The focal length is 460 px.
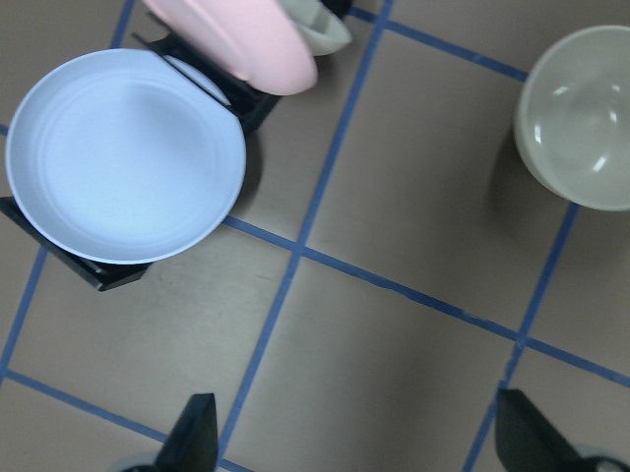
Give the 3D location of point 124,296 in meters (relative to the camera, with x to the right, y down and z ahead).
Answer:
(-0.199, 0.061, 0.471)

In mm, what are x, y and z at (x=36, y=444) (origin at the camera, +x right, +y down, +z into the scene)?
(-299, 221, 483)

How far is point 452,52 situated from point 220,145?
24.5cm

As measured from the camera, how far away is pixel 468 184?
45.5 centimetres

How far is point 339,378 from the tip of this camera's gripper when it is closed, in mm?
321

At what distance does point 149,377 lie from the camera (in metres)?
0.475

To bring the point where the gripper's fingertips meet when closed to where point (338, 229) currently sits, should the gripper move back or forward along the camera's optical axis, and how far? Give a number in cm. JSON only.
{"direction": "forward", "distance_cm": 30.0}

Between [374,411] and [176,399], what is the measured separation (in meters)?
0.206

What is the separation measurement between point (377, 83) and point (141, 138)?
23.9 centimetres

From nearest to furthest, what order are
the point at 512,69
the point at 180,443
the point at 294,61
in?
the point at 180,443, the point at 294,61, the point at 512,69

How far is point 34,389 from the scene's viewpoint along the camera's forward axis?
480 mm

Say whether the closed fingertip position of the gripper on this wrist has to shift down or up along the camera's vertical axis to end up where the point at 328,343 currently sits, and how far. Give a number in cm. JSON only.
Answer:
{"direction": "down", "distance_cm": 5.1}

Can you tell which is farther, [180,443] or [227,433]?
[227,433]

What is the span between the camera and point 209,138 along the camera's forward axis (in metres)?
0.447

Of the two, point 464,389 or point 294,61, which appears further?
point 464,389

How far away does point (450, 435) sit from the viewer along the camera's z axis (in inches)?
18.49

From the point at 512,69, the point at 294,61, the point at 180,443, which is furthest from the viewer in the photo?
the point at 512,69

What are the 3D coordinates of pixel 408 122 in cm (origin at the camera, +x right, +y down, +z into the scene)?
(9.0, -11.5, 45.3)

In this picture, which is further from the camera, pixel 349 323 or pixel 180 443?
pixel 349 323

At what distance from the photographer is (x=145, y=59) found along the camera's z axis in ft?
1.408

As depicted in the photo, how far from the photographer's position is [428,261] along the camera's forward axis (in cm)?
46.0

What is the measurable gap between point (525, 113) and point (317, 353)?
11.61 inches

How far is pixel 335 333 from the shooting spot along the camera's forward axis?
46.7 centimetres

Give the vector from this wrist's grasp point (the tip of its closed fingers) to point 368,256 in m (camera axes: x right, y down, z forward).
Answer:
(0.039, -0.039, 0.301)

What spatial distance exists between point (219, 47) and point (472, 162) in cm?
26.3

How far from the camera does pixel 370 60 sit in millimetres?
451

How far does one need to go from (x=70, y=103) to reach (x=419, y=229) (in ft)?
1.174
